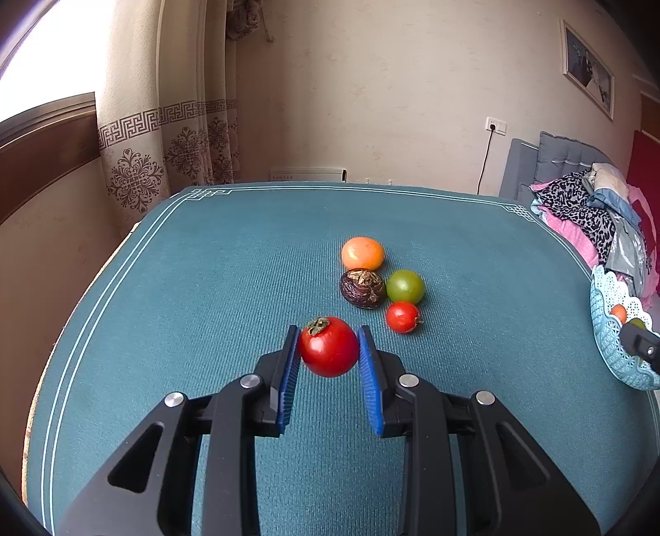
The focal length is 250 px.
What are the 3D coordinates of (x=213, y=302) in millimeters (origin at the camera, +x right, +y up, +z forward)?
(-102, -28, 211)

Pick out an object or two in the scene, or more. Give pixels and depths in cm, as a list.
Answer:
- dark wrinkled fruit [362,287]: 21.5 cm
- small red tomato [402,316]: 19.3 cm

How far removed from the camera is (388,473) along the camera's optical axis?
0.380 ft

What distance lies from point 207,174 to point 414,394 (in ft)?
3.018

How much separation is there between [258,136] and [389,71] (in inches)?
30.95

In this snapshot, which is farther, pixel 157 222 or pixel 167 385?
pixel 157 222

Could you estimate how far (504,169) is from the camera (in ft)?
4.357

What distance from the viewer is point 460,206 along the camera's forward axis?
42.1 centimetres

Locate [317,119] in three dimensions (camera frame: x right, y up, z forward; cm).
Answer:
(-5.4, 78.9, 115.3)

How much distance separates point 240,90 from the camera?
0.997 meters

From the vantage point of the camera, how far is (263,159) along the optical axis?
4.155 ft

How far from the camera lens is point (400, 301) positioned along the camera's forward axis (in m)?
0.202

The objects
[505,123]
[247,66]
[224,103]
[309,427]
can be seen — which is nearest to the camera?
[309,427]

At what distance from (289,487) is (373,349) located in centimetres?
10.4

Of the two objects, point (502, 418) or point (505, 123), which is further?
point (505, 123)

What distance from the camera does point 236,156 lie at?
118.1cm

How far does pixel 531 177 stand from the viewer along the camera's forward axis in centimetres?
120.4
